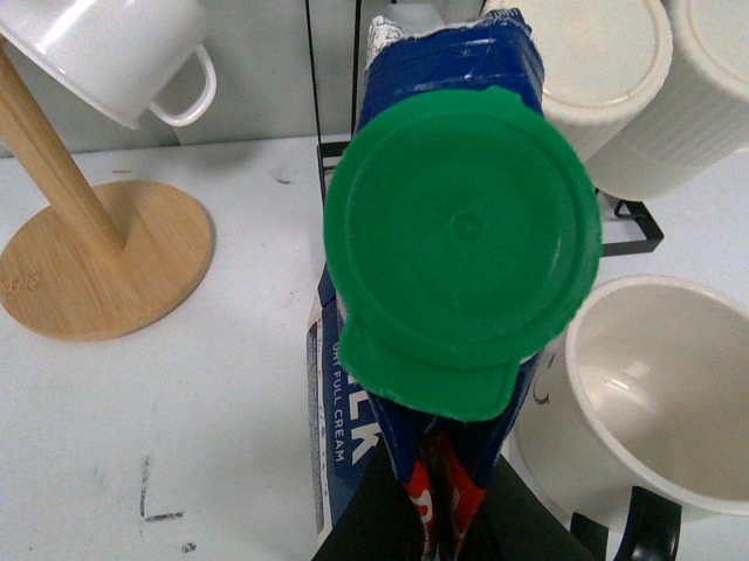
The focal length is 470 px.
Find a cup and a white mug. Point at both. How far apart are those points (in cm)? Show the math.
Cup: pixel (655, 386), depth ≈ 23.6 cm
White mug: pixel (105, 53), depth ≈ 19.2 cm
Offset across the image ≈ 29.4 cm
Depth offset = 23.6 - 19.2 = 4.4 cm
Straight-line distance = √(offset across the image² + depth offset²) = √(29.4² + 4.4²) = 29.7 cm
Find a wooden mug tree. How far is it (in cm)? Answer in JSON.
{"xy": [105, 257], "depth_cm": 27.8}
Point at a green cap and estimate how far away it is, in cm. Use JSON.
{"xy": [462, 240], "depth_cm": 5.8}
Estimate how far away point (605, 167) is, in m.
0.241
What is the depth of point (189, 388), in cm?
24.9
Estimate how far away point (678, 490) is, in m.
0.148
